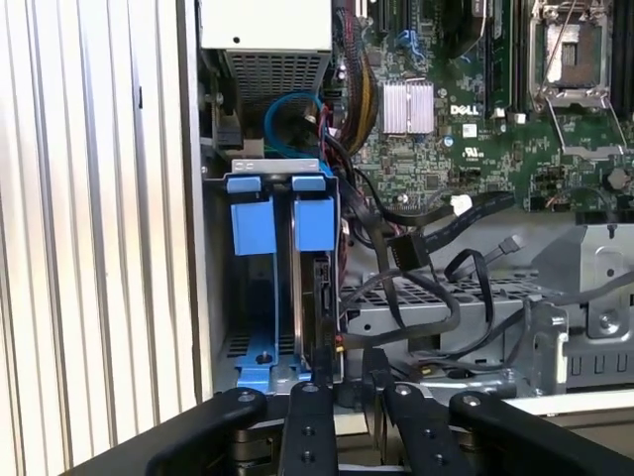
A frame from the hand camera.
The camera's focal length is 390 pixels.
| the spot at (53, 452) camera distance | 35 cm |
| closest to lens, the spot at (135, 127) or the spot at (219, 292) | the spot at (219, 292) |
| range the spot at (107, 367) to the spot at (9, 210) | 16 cm |
